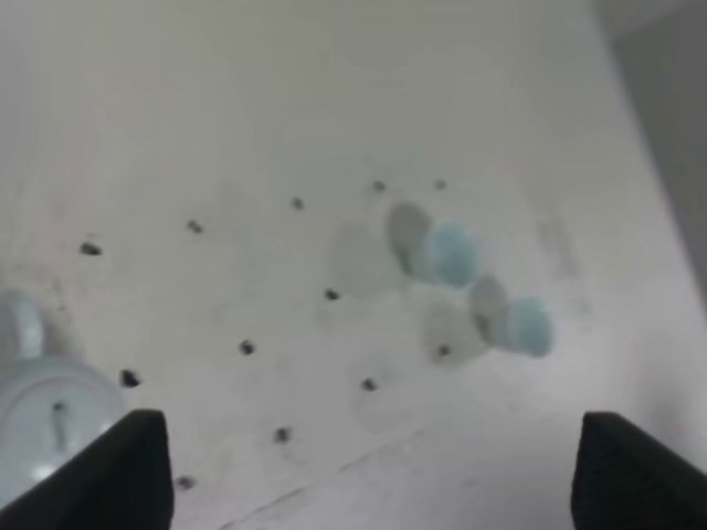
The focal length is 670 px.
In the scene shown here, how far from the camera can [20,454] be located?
0.901 feet

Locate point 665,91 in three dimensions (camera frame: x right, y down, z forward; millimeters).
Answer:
(555, -323, 1226)

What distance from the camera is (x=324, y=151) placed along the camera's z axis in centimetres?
51.6

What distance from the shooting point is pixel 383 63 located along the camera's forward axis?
584 mm

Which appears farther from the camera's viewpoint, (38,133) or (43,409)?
(38,133)

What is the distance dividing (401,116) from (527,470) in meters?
0.325

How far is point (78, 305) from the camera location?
0.374 metres

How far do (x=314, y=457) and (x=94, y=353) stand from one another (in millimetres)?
159

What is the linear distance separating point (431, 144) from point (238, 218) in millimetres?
222

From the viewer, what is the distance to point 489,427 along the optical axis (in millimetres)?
563

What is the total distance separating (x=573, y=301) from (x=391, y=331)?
25.8 cm

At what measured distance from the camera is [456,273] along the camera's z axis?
528 millimetres

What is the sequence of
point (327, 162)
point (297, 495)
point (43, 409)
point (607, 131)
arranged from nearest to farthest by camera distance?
point (43, 409), point (297, 495), point (327, 162), point (607, 131)

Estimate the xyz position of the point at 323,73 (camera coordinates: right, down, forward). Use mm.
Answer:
(-29, -155, 534)

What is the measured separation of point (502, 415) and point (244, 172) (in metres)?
0.300

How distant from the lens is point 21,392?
276 mm

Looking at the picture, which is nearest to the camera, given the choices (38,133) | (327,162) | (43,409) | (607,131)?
(43,409)

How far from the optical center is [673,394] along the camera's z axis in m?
0.769

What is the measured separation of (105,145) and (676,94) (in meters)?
1.106

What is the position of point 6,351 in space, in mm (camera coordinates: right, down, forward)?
(-152, 36, 291)

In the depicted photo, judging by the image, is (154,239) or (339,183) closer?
(154,239)

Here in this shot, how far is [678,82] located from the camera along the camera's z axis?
1.210m
